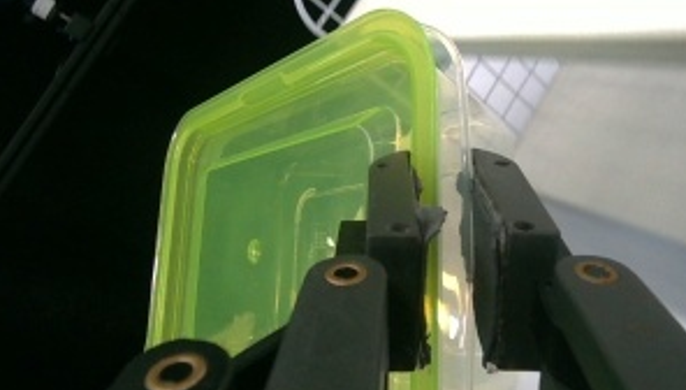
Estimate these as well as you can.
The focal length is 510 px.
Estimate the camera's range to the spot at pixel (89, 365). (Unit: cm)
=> 122.7 centimetres
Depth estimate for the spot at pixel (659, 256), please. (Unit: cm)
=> 29.6 centimetres
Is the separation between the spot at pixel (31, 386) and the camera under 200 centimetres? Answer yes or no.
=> yes
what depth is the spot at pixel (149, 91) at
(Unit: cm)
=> 109.2 centimetres
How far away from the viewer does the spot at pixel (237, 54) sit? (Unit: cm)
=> 112.9 centimetres
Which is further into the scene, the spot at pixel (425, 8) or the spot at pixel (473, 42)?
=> the spot at pixel (425, 8)
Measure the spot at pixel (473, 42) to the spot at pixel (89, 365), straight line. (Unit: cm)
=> 127.9 centimetres
